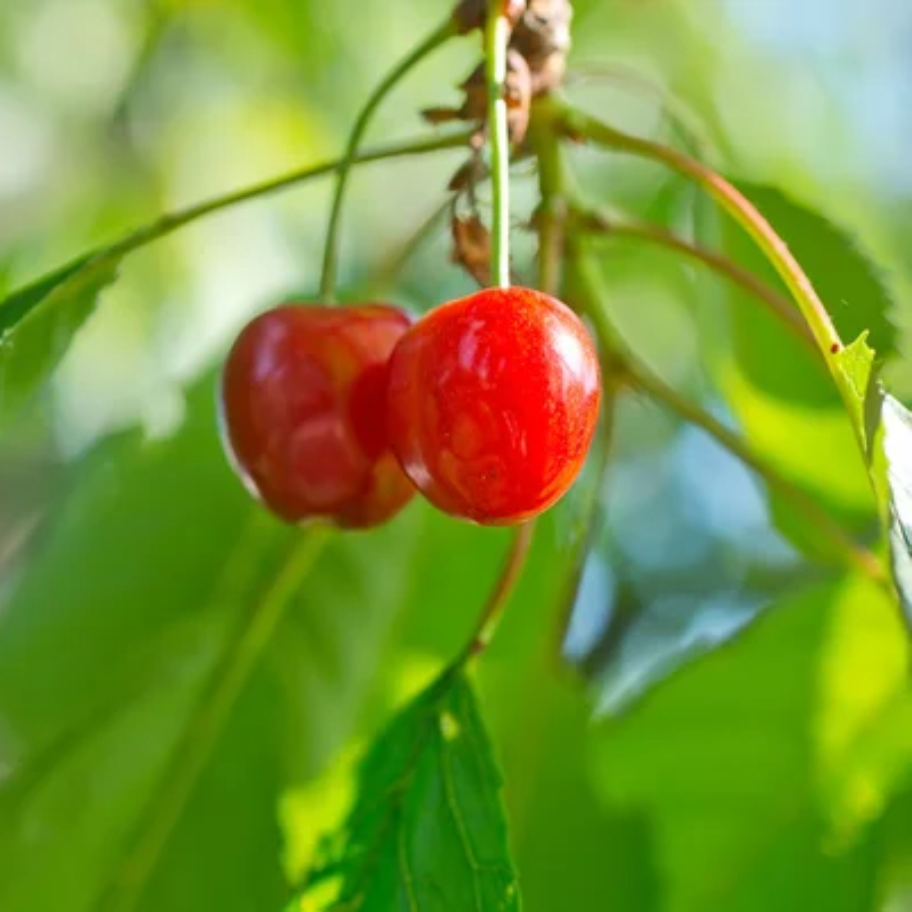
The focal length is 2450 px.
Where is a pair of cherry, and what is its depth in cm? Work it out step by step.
Position in the image: (411, 407)
Opposite edges: (225, 420), (597, 398)
Size in pixels = sqrt((597 - 225)**2 + (420 - 398)**2) = 373 px
Physical size ~ 3.4 cm
Depth = focal length * physical size / size in pixels = 2450 * 3.4 / 373 = 22.3 cm
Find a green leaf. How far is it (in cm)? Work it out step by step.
Position in the image: (792, 364)
Opposite edges: (779, 191), (820, 554)
Size in pixels = sqrt((820 - 779)**2 + (554 - 191)**2) = 365 px
Physical size ~ 5.0 cm
Depth = focal length * physical size / size in pixels = 2450 * 5.0 / 365 = 33.6 cm
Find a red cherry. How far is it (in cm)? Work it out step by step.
Position in the image: (495, 404)
Opposite edges: (470, 520), (520, 289)
Size in pixels = sqrt((520 - 470)**2 + (520 - 289)**2) = 236 px
Physical size ~ 2.1 cm
Depth = focal length * physical size / size in pixels = 2450 * 2.1 / 236 = 21.8 cm
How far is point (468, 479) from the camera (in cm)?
22.0
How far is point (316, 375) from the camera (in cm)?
24.6
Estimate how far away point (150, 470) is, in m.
0.363
